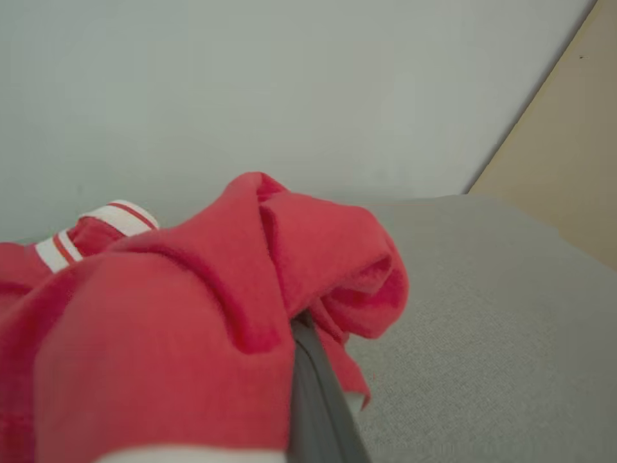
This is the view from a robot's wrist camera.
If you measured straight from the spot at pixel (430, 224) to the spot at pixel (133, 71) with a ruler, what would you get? Approximately 46.7 centimetres
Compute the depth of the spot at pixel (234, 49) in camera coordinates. Approximately 47.1 centimetres
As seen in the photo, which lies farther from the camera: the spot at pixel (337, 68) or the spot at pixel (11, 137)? The spot at pixel (337, 68)
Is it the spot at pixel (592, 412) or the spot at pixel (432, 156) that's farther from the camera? The spot at pixel (432, 156)
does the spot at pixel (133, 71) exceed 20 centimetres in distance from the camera Yep
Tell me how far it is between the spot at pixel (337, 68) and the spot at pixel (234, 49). Approximately 18.7 centimetres
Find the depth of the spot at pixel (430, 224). Approximately 47.4 centimetres
